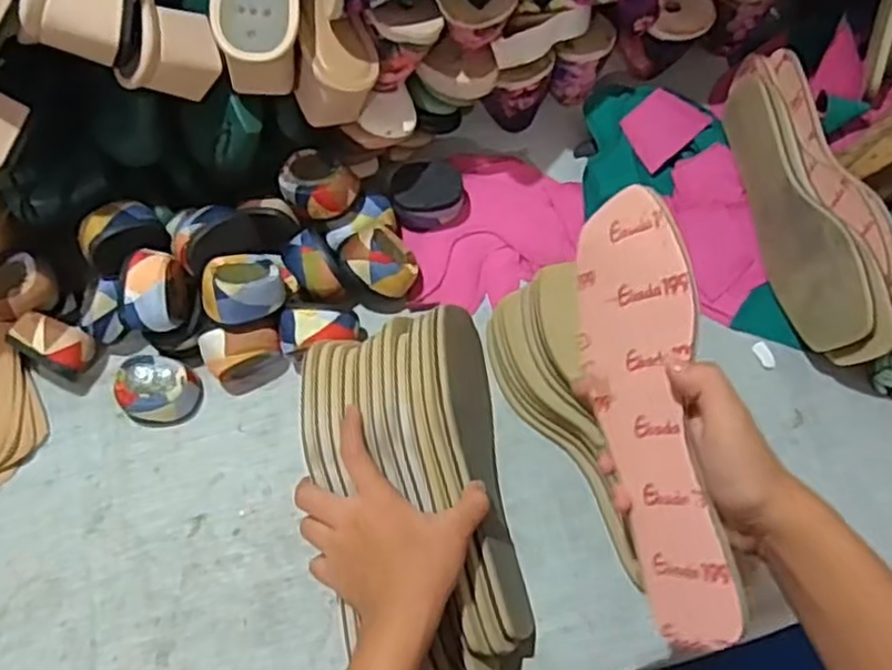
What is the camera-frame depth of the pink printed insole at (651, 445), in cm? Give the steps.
Edge pixels: (621, 189), (692, 649)
Physical size across the line of sight ≈ 25.2 cm
Apparent size = √((692 - 621)² + (649 - 189)²) = 465 px
Focal length ≈ 750 px
Distance from the camera = focal length · physical size / apparent size = 750 · 25.2 / 465 = 40.6 cm
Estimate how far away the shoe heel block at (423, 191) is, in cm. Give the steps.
Edge pixels: (390, 196), (466, 196)
Physical size across the line of sight ≈ 6.6 cm
Apparent size = 466 - 390 = 76 px
Distance from the camera = focal length · physical size / apparent size = 750 · 6.6 / 76 = 65.1 cm
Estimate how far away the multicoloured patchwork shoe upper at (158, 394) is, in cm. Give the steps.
Edge pixels: (113, 390), (203, 390)
Physical size across the line of sight ≈ 7.3 cm
Apparent size = 203 - 113 = 90 px
Distance from the camera = focal length · physical size / apparent size = 750 · 7.3 / 90 = 60.8 cm
